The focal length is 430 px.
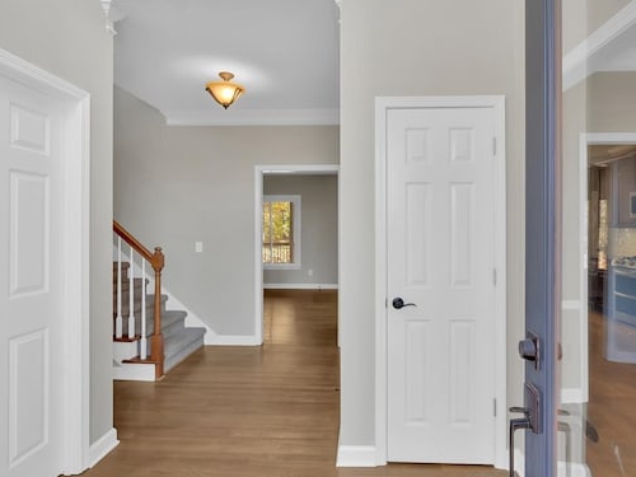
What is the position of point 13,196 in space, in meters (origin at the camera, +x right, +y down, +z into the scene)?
(-1.46, -0.20, 2.16)

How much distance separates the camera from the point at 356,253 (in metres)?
2.56

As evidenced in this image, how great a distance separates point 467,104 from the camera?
2.44 m

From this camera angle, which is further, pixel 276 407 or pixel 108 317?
pixel 276 407

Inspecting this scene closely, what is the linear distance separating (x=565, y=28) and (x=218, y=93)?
11.5 feet

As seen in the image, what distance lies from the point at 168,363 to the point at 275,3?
342 cm

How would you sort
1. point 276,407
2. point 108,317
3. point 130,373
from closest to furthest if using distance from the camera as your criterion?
1. point 108,317
2. point 276,407
3. point 130,373

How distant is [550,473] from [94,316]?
259 cm

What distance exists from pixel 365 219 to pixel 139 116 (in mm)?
4023

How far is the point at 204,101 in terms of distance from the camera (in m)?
4.91

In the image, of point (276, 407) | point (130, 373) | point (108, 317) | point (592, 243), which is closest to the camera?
point (592, 243)

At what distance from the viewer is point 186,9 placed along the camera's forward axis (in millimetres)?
2889

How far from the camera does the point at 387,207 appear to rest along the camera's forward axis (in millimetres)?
2501

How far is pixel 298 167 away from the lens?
205 inches

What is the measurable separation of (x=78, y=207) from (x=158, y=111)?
3.15 meters

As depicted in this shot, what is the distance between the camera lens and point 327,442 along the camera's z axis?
2808mm

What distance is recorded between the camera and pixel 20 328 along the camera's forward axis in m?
2.22

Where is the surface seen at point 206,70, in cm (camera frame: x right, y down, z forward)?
(-101, -154, 402)

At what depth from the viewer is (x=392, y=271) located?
98.9 inches

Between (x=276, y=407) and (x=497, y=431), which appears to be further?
(x=276, y=407)

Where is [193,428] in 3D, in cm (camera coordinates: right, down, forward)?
(-86, 133, 307)

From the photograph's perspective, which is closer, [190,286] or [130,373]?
[130,373]

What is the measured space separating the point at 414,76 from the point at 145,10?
6.02ft
